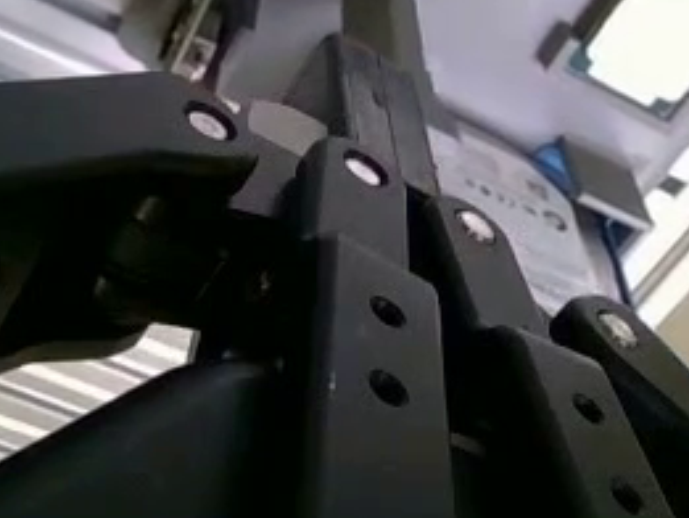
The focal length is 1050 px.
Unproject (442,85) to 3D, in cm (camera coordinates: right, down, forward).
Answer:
(3.7, -6.5, 38.9)

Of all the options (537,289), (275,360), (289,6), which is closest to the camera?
(275,360)

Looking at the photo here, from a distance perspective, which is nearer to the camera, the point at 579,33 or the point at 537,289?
the point at 537,289

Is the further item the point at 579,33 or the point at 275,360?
the point at 579,33

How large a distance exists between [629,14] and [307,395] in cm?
31.0

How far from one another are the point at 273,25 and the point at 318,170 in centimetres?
26.7

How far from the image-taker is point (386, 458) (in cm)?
7.6

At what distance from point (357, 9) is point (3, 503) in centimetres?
27.3

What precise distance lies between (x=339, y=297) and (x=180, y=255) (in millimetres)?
29

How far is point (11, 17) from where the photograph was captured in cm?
37.6

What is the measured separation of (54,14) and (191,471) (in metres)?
0.331

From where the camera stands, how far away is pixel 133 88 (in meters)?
0.112

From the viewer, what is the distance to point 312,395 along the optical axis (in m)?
0.079

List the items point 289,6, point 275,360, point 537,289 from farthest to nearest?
point 289,6 > point 537,289 > point 275,360

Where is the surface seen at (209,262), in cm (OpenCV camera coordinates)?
(-1.5, 0.0, 11.6)

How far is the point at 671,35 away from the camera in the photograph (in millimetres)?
362

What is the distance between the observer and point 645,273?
454 millimetres

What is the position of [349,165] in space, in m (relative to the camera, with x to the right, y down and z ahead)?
(0.001, -0.011, 0.122)

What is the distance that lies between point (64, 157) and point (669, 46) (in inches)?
12.25

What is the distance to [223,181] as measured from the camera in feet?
0.371

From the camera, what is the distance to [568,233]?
1.221 ft

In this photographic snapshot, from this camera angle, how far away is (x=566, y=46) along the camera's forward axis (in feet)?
1.203
